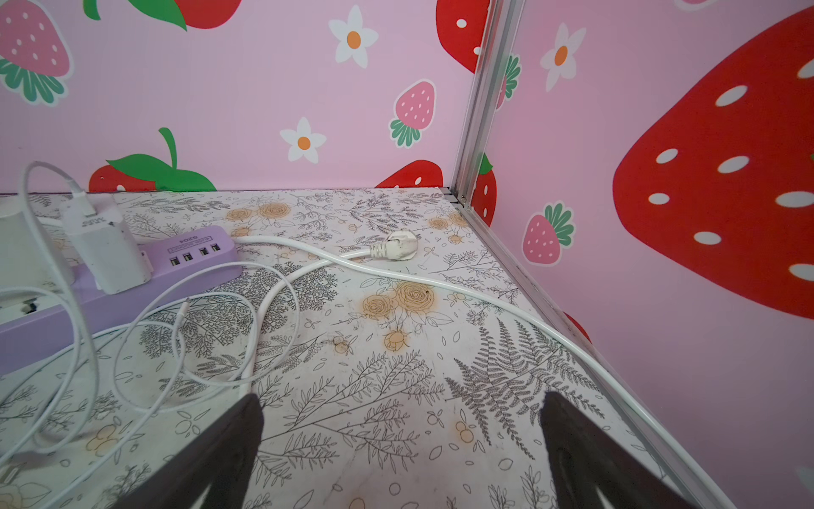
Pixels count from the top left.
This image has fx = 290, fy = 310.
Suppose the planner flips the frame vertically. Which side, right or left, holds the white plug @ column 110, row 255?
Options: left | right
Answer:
left
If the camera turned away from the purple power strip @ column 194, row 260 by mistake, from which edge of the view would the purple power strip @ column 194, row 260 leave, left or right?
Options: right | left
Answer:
left
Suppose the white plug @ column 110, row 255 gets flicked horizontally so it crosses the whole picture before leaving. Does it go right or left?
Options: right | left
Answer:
right
